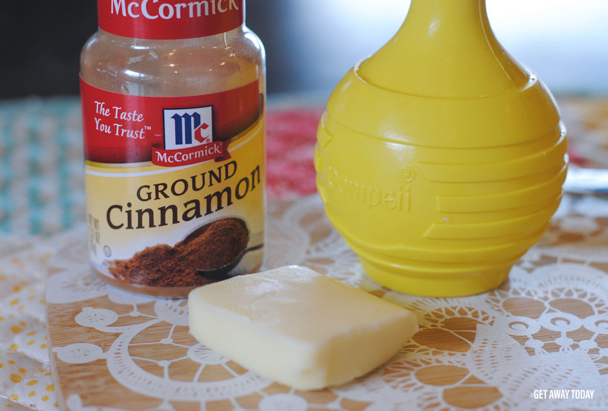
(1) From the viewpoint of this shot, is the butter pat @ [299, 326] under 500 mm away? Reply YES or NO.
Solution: YES
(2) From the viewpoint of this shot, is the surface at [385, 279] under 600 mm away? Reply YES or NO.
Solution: YES
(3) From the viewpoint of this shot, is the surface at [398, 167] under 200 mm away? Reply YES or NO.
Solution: NO
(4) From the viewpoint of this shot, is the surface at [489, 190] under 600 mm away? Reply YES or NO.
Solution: YES
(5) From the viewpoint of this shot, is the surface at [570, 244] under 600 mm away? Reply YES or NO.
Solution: YES
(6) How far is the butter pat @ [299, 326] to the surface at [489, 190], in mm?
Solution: I'd say 55 mm.
